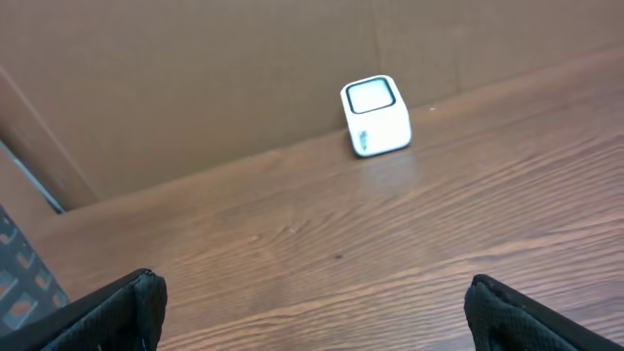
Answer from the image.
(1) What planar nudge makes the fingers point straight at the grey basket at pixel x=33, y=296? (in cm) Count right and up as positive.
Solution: [-20.1, -10.5]
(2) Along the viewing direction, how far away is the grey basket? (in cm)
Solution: 22.6
